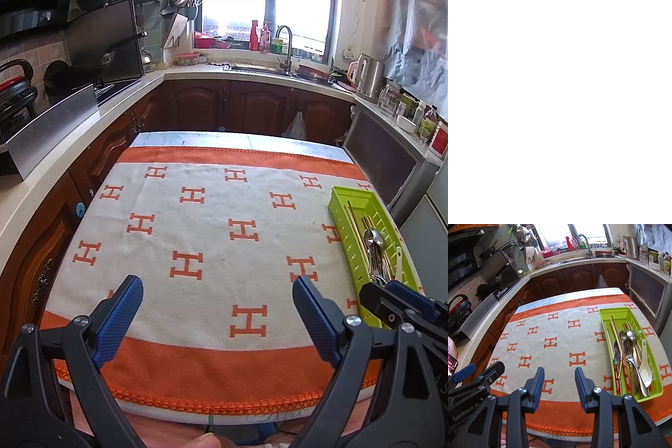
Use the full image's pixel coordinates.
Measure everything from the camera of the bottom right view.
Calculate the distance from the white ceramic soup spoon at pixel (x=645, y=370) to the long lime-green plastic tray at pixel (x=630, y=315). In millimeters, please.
about 193 millimeters

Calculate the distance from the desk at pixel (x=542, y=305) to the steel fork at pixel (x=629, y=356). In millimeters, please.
about 508 millimeters

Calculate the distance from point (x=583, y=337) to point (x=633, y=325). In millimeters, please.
about 175 millimeters

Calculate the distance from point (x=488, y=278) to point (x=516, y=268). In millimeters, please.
about 359 millimeters

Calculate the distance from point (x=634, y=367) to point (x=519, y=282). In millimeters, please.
about 1068 millimeters

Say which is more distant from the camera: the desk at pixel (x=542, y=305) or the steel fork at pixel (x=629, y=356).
the desk

